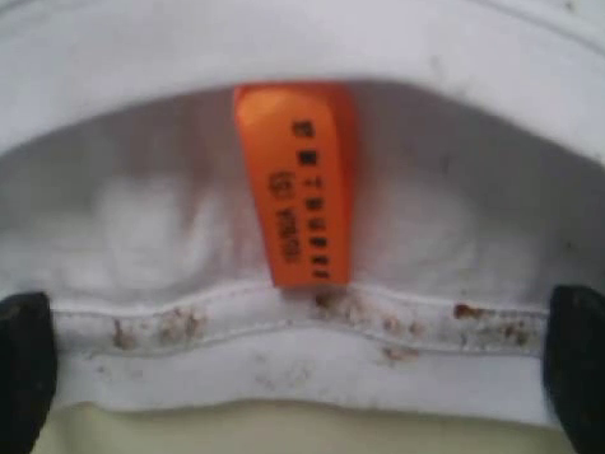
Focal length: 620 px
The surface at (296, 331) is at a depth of 11.8 cm.
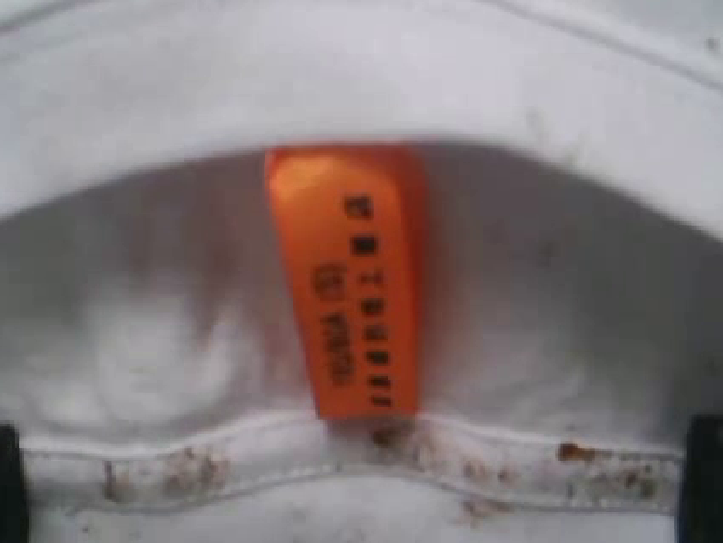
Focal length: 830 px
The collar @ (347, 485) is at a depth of 11.5 cm.
